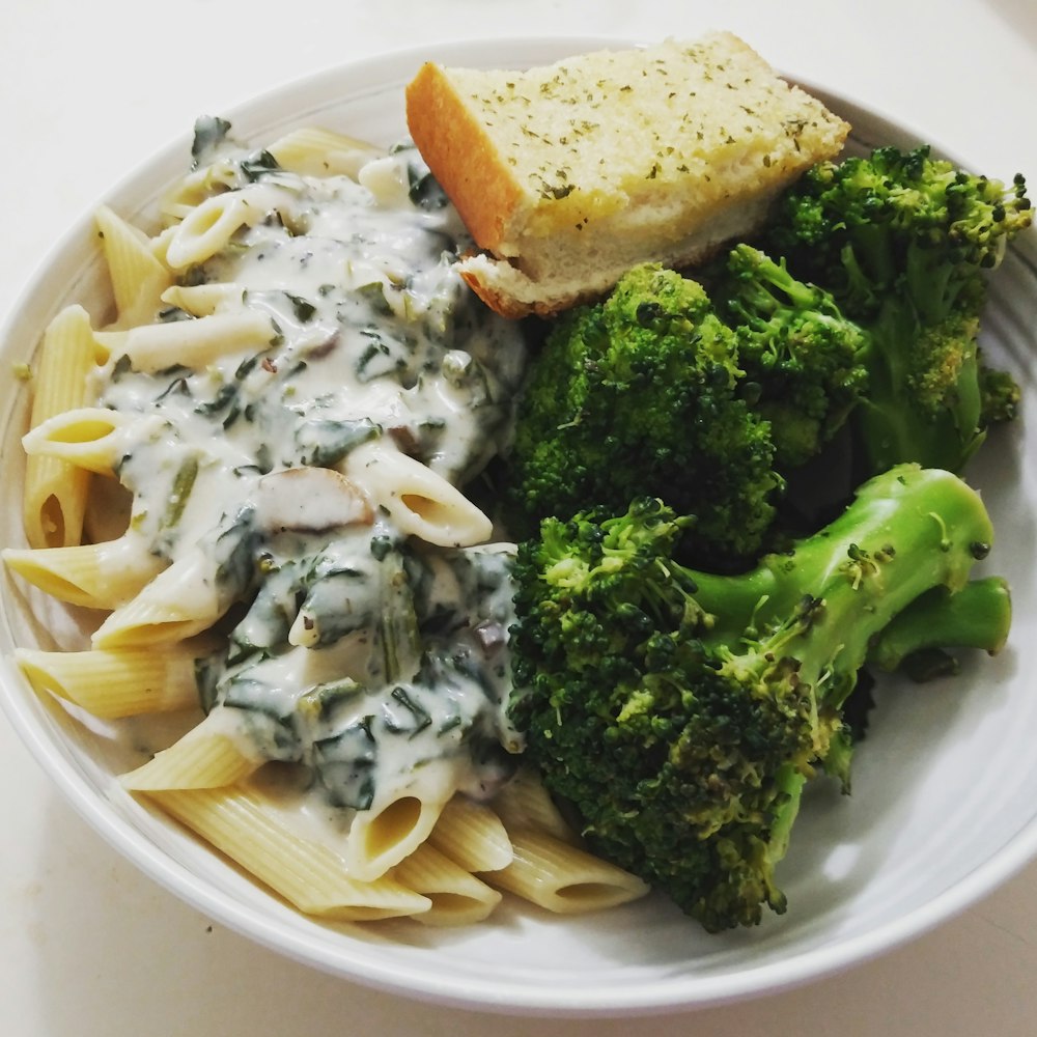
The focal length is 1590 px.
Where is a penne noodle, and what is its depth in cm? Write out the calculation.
Location: (285, 857)
Edge pixels: (148, 792), (420, 913)
Apparent size = √((420 − 148)² + (913 − 792)²) = 298 px
Physical size ≈ 5.0 cm
Distance from the camera = focal length × physical size / apparent size = 1590 × 5.0 / 298 = 26.7 cm
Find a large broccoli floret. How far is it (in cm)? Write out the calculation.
Location: (715, 677)
Edge pixels: (565, 797), (955, 478)
Apparent size = √((955 − 565)² + (797 − 478)²) = 504 px
Physical size ≈ 8.5 cm
Distance from the camera = focal length × physical size / apparent size = 1590 × 8.5 / 504 = 26.8 cm
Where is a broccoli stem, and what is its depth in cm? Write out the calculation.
Location: (860, 562)
Edge pixels: (704, 637), (984, 508)
Apparent size = √((984 − 704)² + (637 − 508)²) = 308 px
Physical size ≈ 5.5 cm
Distance from the camera = focal length × physical size / apparent size = 1590 × 5.5 / 308 = 28.4 cm
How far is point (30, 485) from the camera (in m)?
0.296
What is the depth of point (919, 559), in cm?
28.4
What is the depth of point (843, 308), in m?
0.309
